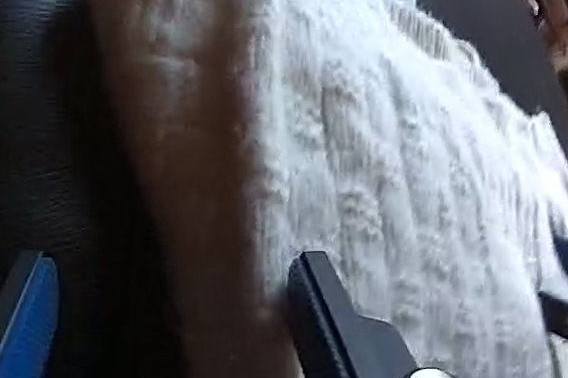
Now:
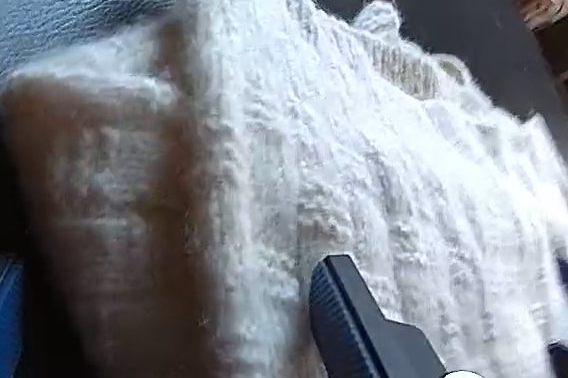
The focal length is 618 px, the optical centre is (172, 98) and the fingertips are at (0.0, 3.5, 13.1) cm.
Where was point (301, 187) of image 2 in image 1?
[325, 58]
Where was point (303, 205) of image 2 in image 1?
[326, 70]
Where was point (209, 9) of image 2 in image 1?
out of view
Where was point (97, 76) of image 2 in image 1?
out of view
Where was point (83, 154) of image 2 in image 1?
[154, 8]
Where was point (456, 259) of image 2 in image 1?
[456, 169]
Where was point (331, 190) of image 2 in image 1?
[349, 69]
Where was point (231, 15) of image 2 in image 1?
out of view
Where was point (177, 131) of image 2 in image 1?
[227, 2]
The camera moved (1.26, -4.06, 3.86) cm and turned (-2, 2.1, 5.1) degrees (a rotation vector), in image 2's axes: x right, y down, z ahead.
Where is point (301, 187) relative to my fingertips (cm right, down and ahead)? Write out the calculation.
Same point in image 1: (325, 58)
Lens distortion: small
Corrected for the turn = (325, 58) rotated by (2, -2.1, -5.1) degrees = (297, 24)
Disparity in y = 24 - 187 = -163 px
Pixels from centre = 24 - 98 = -74 px
Depth = (focal length * move down - pixels from centre * move ahead) / disparity = (618 * (-4.06) - (-74) * 3.86) / (-163) = (-2509.08 - (-285.64)) / (-163) = -2223.44 / (-163) = 13.6 cm
Right of the camera = (x - centre x) * depth / focal length = (301 - 172) * 13.6 / 618 = 2.8 cm
Down from the camera = (y - centre y) * depth / focal length = (187 - 98) * 13.6 / 618 = 2.0 cm
From the fingertips = (right, down, depth) - fingertips = (2.8, 2.0, 13.6) - (0.0, 3.5, 13.1) = (2.8, -1.5, 0.5) cm
If I closed now, would that point be between the fingertips? maybe
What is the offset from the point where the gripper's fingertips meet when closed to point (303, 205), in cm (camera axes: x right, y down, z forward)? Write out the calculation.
Same point in image 1: (326, 70)
Lens distortion: small
Corrected for the turn = (326, 70) rotated by (2, -2.1, -5.1) degrees = (299, 36)
Disparity in y = 36 - 205 = -169 px
Pixels from centre = 36 - 98 = -62 px
Depth = (focal length * move down - pixels from centre * move ahead) / disparity = (618 * (-4.06) - (-62) * 3.86) / (-169) = (-2509.08 - (-239.32)) / (-169) = -2269.76 / (-169) = 13.4 cm
Right of the camera = (x - centre x) * depth / focal length = (303 - 172) * 13.4 / 618 = 2.8 cm
Down from the camera = (y - centre y) * depth / focal length = (205 - 98) * 13.4 / 618 = 2.3 cm
From the fingertips = (right, down, depth) - fingertips = (2.8, 2.3, 13.4) - (0.0, 3.5, 13.1) = (2.8, -1.2, 0.3) cm
If I closed now, would that point be between the fingertips? maybe
